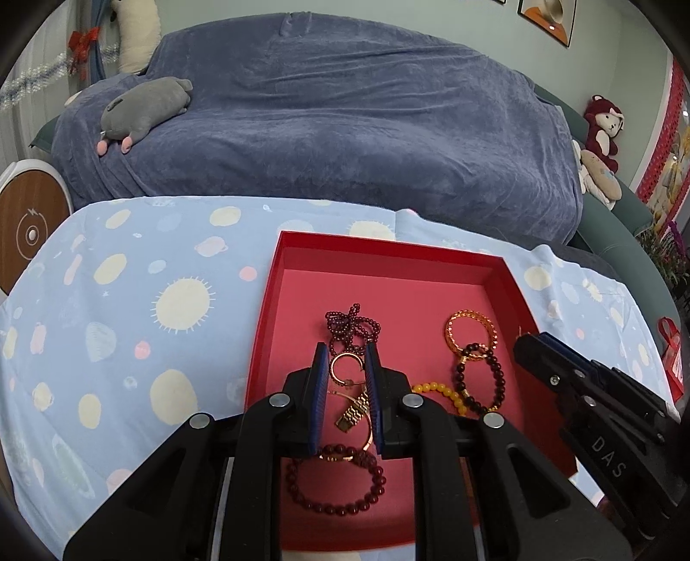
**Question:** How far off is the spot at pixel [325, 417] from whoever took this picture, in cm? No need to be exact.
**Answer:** 18 cm

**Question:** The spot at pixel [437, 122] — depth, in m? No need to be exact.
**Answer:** 0.89 m

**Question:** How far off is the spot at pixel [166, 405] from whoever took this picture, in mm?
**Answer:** 155 mm

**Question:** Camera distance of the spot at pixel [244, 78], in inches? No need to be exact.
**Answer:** 33 in

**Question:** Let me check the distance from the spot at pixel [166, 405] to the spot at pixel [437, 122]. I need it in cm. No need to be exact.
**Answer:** 116 cm

